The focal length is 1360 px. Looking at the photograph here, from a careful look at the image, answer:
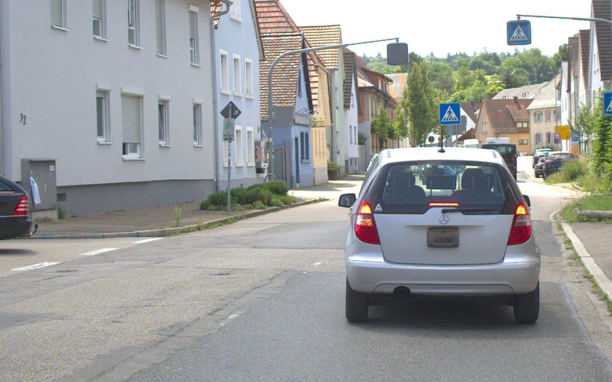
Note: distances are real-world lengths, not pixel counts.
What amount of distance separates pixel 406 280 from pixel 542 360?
1.82 m

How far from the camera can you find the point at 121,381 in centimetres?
925

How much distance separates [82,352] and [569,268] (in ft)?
31.3

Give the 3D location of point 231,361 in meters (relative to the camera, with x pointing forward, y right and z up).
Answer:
(10.25, -0.56, -1.28)

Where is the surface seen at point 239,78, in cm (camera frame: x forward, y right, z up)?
(4717, -232, 388)

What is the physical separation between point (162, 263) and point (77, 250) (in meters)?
3.46

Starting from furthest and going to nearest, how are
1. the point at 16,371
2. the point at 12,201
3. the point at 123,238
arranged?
the point at 123,238
the point at 12,201
the point at 16,371

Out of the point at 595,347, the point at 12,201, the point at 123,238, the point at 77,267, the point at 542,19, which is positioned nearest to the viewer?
the point at 595,347

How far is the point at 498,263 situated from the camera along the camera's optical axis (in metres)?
11.7

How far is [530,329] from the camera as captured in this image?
12024 millimetres

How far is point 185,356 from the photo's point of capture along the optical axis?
34.4 ft

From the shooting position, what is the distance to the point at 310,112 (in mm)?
60771

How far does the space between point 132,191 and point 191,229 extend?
8082 mm

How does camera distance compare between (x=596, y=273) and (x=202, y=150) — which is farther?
(x=202, y=150)

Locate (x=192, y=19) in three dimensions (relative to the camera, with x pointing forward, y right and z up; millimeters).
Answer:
(40703, -3411, 5116)

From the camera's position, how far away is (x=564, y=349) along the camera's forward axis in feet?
35.4

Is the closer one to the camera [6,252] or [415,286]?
[415,286]

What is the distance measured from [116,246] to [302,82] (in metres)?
36.7

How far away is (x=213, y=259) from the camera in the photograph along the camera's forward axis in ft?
65.4

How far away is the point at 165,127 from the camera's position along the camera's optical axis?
37938 mm

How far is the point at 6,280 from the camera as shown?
1692 centimetres

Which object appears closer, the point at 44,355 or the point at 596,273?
the point at 44,355

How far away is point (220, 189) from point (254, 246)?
21053mm
